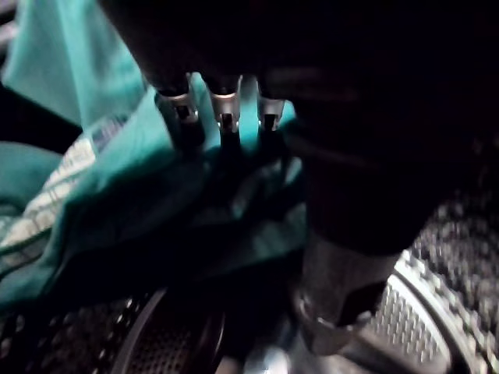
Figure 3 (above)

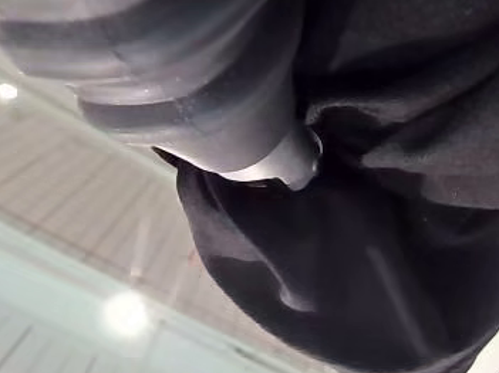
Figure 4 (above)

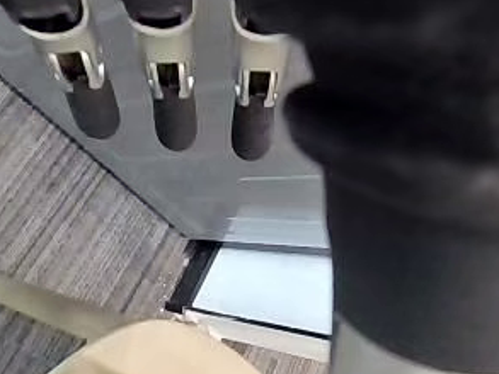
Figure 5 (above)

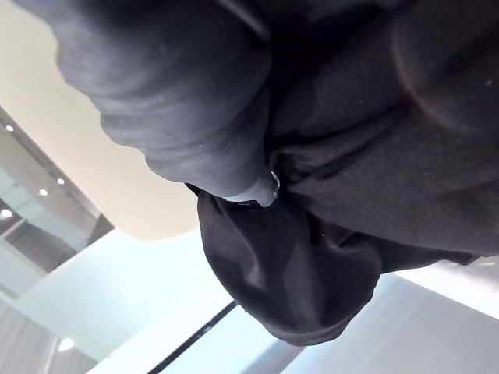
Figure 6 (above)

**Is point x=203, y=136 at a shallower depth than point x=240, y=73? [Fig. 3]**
no

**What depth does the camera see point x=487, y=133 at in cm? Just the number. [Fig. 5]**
5.6

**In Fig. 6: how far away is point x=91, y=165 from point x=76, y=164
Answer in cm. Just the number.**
2.1

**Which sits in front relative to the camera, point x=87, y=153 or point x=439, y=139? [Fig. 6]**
point x=439, y=139

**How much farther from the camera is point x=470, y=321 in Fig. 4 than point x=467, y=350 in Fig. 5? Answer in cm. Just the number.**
3.6

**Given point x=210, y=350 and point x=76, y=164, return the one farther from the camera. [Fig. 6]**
point x=210, y=350

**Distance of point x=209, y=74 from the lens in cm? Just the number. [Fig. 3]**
8.2

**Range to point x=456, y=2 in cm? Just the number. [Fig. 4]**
7.4

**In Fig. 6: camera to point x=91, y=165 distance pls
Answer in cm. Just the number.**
30.0

